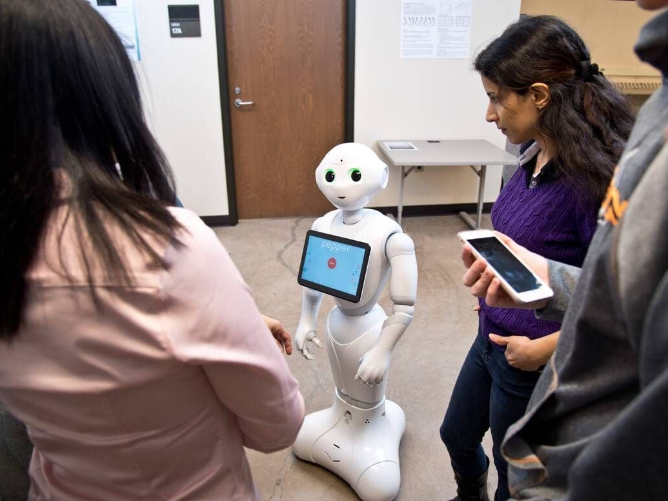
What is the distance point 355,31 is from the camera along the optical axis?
3.82m

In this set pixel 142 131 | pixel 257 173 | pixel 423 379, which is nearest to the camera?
pixel 142 131

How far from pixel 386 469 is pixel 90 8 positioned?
1.54 m

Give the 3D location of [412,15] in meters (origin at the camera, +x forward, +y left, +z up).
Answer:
(3.81, -0.61, 1.83)

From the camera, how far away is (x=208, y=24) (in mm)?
3652

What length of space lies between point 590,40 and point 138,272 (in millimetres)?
5415

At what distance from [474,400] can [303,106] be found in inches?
126

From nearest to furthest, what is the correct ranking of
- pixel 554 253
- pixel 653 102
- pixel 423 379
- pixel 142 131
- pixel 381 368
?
pixel 653 102 < pixel 142 131 < pixel 554 253 < pixel 381 368 < pixel 423 379

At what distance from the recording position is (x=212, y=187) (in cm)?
409

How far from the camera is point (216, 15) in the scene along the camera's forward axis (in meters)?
3.63

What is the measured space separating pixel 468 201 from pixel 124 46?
407 centimetres

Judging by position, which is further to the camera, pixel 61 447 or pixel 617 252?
pixel 61 447

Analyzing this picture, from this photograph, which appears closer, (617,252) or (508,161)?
(617,252)

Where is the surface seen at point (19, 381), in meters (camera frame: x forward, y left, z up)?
(0.60, 0.38, -0.16)

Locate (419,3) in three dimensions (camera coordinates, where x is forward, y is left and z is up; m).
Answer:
(3.79, -0.66, 1.92)

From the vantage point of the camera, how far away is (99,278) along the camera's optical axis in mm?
546

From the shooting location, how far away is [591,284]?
0.47 metres

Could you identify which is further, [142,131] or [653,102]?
[142,131]

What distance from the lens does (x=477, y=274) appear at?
893 mm

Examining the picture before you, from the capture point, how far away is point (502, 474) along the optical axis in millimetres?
1184

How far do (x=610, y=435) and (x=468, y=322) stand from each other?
96.2 inches

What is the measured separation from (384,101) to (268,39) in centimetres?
102

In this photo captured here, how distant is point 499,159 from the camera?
11.8ft
